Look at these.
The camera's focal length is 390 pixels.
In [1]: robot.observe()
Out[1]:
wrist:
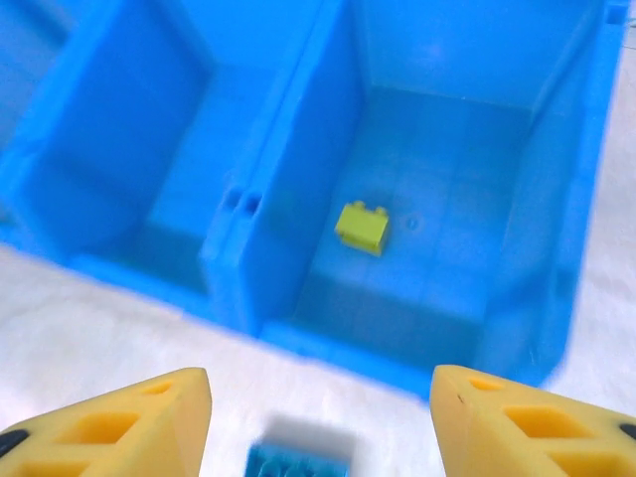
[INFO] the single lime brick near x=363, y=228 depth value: 0.264 metres.
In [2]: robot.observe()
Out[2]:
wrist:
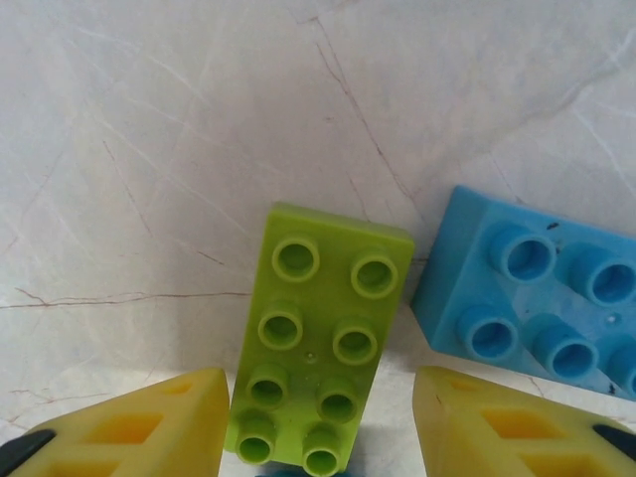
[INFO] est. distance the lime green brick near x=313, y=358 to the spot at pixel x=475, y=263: 0.040 metres.
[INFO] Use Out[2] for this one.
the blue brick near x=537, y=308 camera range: 0.075 metres.
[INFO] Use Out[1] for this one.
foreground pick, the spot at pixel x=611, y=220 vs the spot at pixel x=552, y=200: The spot at pixel x=552, y=200.
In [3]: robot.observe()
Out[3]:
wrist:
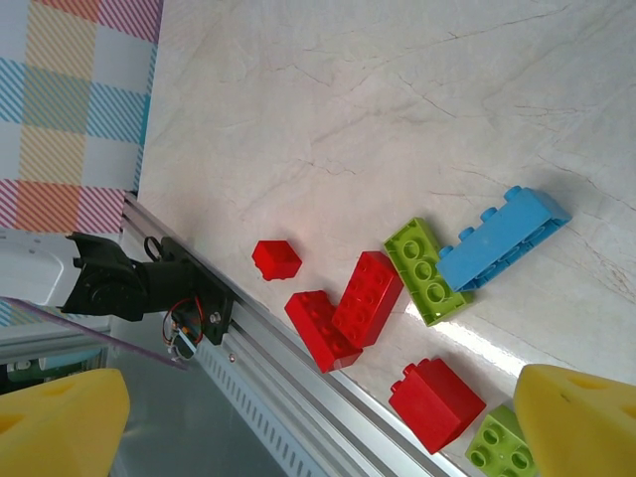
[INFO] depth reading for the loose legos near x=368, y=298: 0.270 metres.
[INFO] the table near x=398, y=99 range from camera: 0.278 metres.
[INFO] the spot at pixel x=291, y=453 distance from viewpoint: 0.361 metres.
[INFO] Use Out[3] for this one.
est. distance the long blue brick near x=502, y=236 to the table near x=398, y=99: 0.134 metres.
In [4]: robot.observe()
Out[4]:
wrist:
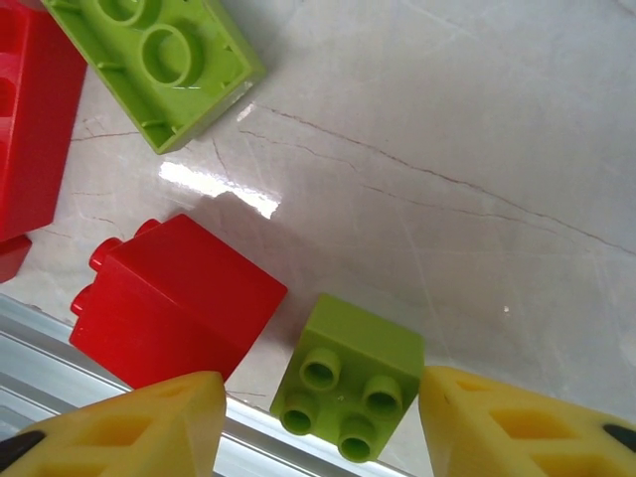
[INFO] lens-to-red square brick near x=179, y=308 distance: 0.086 metres.
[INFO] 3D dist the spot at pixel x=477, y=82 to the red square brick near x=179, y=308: 0.082 metres.
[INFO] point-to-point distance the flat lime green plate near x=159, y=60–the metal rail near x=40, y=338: 0.119 metres.
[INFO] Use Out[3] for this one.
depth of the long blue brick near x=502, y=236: 0.194 metres.
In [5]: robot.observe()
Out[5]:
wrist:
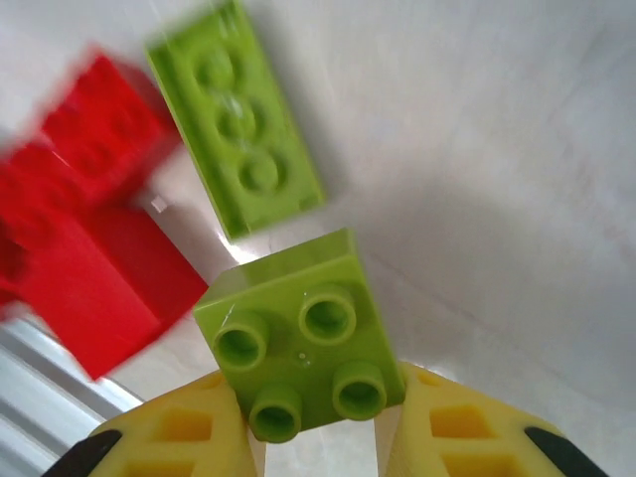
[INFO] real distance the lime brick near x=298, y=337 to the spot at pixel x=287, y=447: 0.087 metres.
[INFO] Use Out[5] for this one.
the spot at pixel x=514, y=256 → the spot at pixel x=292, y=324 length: 0.076 metres.
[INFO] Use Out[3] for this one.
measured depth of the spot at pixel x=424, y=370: 0.235 metres.
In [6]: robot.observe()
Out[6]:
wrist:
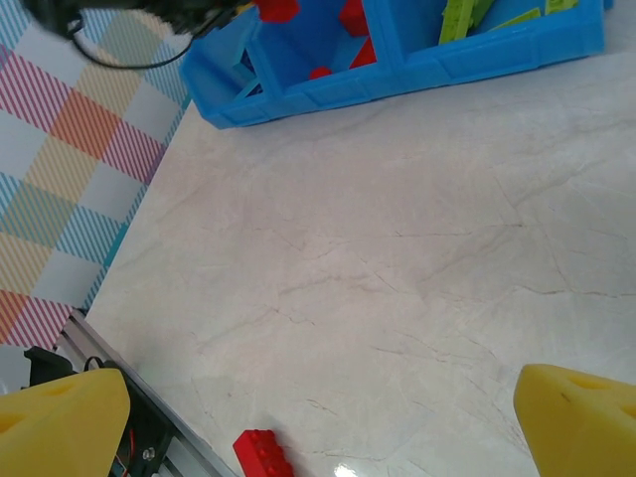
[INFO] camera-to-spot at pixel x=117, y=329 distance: 0.586 metres.
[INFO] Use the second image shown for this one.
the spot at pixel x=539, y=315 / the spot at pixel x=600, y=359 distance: 0.017 metres.
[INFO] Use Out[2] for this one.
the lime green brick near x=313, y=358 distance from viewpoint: 0.086 metres.
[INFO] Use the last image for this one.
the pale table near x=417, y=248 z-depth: 0.330 metres.
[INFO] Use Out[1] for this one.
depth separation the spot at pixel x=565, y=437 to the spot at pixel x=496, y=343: 0.147 metres.
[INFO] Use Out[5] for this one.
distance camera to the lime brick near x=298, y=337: 0.072 metres.
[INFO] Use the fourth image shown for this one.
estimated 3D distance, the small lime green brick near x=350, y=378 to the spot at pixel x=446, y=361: 0.032 metres.
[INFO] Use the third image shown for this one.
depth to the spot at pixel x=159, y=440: 0.592 metres.
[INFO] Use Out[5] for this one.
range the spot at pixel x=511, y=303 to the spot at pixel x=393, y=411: 0.064 metres.
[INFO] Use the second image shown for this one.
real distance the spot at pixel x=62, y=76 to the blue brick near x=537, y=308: 0.107 metres.
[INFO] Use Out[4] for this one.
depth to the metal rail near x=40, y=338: 0.147 metres.
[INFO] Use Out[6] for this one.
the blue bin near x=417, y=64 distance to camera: 0.335 metres.
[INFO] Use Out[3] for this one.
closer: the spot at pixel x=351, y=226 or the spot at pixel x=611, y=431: The spot at pixel x=611, y=431.
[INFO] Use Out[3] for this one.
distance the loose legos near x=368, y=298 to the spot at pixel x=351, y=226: 0.066 metres.
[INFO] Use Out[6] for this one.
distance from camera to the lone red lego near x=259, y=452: 0.315 metres.
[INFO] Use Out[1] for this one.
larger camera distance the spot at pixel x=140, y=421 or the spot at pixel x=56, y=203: The spot at pixel x=56, y=203.
